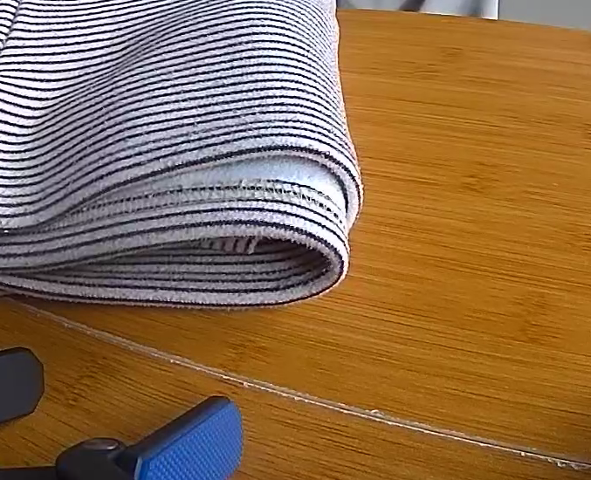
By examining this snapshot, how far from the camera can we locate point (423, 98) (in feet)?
0.93

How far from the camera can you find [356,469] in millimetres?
149

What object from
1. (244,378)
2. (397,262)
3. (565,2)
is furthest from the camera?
(565,2)

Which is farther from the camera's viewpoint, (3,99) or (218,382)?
(3,99)

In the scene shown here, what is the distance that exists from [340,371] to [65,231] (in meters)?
0.10

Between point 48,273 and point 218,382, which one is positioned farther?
point 48,273

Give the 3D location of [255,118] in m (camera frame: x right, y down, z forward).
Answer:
(-0.012, -0.035, 0.189)

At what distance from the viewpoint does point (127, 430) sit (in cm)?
16.9

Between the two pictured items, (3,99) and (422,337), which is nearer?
(422,337)

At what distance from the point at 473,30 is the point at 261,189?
0.21m

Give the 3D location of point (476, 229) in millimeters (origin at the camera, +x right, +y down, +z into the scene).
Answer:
(59, -3, 209)

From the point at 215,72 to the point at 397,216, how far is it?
7.8cm

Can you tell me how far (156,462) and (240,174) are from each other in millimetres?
96

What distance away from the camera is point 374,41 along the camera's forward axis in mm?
340

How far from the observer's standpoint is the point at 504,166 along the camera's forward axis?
0.768 ft

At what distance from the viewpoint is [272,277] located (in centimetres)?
19.0

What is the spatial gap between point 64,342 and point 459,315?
0.405ft

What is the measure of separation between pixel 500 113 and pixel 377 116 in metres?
0.05

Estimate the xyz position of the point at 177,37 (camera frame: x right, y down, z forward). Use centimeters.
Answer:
(-4.4, -7.0, 22.0)

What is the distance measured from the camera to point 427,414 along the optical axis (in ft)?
0.52

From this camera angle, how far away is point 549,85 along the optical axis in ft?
0.91

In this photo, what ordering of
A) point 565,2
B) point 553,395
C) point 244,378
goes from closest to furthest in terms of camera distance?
point 553,395, point 244,378, point 565,2

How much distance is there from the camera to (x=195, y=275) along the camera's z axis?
0.19 meters
